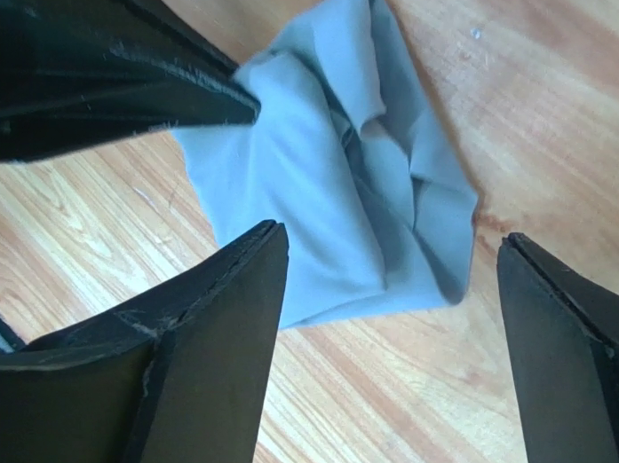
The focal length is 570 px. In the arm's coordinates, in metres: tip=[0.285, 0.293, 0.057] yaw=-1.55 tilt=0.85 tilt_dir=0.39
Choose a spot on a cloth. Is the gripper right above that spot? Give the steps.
Cloth: pixel (337, 192)
Spot straight below the gripper: (437, 217)
Error right in the picture ≈ -0.029 m
Error up in the picture ≈ 0.009 m
Picture right, in the arm's axes = (cos(yaw), sin(yaw)) = (cos(-1.55), sin(-1.55)) = (0.021, -1.000)
Picture up, in the arm's axes = (-sin(yaw), cos(yaw)) = (1.000, 0.021)
Move = error right × picture right + error up × picture up = -0.029 × (0.021, -1.000) + 0.009 × (1.000, 0.021) = (0.008, 0.029) m
Target = tip + move = (0.285, 0.293) + (0.008, 0.029) = (0.293, 0.322) m
Length of the move = √(0.008² + 0.029²) = 0.030 m
Lined up (within 0.02 m)? 0.030 ≥ 0.02, so no
